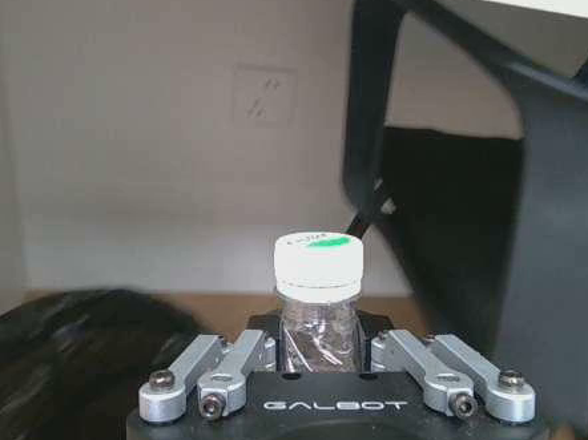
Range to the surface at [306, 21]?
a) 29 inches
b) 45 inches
a)

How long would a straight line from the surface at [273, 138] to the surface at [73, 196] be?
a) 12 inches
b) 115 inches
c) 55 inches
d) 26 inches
a)

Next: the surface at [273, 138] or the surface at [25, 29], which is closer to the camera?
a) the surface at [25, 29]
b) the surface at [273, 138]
a)

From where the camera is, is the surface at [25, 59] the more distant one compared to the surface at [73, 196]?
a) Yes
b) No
b)

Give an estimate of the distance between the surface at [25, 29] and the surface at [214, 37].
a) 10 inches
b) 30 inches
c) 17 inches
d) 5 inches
a)

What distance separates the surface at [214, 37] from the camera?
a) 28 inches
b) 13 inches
a)

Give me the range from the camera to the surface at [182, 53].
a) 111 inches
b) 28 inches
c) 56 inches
b)

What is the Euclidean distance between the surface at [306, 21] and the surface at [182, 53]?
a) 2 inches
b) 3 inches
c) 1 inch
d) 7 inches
d)

